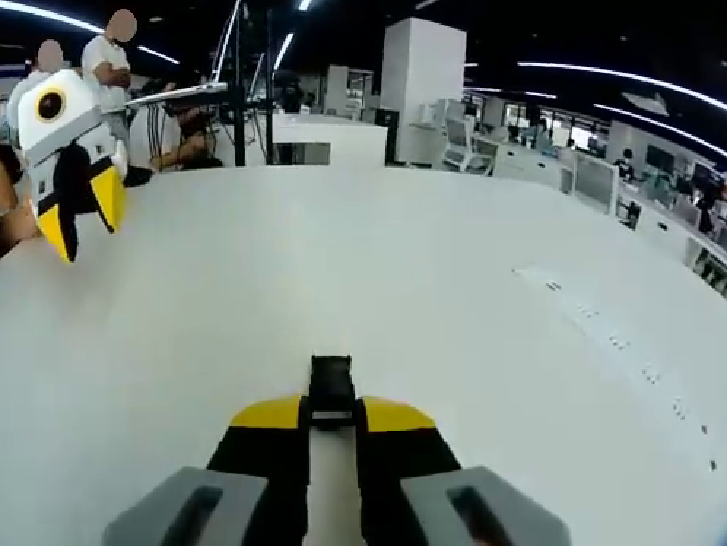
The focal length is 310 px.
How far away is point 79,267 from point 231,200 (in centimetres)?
22.4

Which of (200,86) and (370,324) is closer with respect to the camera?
(370,324)

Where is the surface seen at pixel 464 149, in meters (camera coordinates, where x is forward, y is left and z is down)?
(2.945, -1.085, -1.285)

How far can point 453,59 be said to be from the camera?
12.410ft

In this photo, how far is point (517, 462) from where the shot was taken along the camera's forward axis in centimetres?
11.1

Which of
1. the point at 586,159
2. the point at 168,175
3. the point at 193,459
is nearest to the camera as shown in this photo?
the point at 193,459

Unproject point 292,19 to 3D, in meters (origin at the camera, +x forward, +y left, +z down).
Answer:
(3.753, 1.086, -4.223)

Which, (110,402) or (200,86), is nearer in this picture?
(110,402)

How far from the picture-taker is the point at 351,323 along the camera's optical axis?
191 mm

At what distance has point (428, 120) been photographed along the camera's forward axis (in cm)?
395.5

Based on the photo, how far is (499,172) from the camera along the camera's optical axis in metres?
2.618

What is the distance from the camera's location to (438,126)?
3.688m

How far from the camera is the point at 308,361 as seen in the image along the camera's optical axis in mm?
159

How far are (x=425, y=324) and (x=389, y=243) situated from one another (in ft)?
0.405

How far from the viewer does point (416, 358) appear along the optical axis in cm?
17.0

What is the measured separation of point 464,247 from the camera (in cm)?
31.5

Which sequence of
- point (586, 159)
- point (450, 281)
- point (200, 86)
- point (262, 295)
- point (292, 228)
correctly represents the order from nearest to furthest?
point (262, 295) → point (450, 281) → point (292, 228) → point (200, 86) → point (586, 159)

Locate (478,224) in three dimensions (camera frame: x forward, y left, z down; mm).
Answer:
(386, -152, -64)

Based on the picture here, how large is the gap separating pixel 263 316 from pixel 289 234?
0.424 feet

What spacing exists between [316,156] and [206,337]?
79.50 inches

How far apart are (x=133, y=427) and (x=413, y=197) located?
44.8cm

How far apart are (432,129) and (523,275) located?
4.173 metres
